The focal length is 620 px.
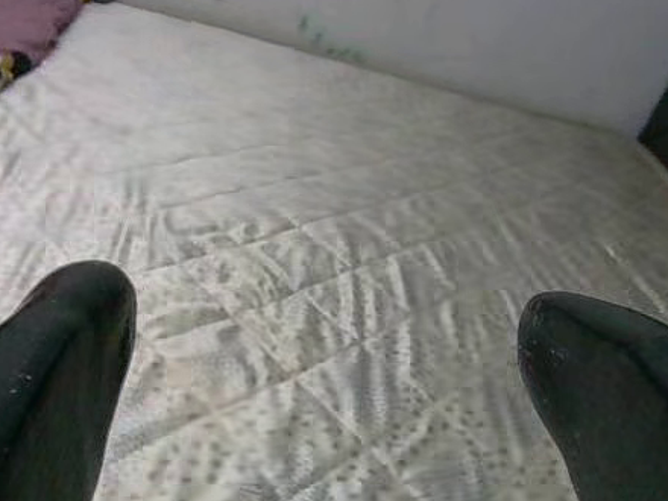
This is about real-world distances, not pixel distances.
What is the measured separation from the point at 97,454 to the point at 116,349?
15mm

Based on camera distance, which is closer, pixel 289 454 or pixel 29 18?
pixel 289 454

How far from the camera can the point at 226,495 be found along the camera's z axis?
1.514 ft

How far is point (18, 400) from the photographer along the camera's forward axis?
0.062m

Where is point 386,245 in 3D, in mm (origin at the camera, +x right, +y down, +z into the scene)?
(70, -7, 826)

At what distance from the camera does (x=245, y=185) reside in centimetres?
84.6

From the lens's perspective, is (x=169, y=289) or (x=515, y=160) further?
(x=515, y=160)

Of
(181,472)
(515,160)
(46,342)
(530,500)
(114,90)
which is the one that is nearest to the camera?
(46,342)

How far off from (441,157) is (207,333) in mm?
666

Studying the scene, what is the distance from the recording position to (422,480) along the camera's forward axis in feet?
1.738

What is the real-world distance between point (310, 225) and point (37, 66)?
53.6cm

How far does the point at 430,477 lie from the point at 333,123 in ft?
2.356

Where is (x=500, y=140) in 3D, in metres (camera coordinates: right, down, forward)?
(0.341, -0.226, 1.292)

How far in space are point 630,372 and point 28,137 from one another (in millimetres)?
852

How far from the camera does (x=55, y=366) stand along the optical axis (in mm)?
68

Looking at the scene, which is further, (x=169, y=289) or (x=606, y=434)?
(x=169, y=289)

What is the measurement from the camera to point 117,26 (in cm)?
119.1

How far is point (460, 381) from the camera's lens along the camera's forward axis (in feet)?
2.130

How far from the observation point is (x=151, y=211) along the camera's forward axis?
0.732 m

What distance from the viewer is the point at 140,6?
1.345 metres

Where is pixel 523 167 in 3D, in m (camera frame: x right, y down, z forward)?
(0.360, -0.157, 1.202)

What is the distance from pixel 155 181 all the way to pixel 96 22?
580 millimetres

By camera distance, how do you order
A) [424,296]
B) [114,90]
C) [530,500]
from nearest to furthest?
[530,500] → [424,296] → [114,90]
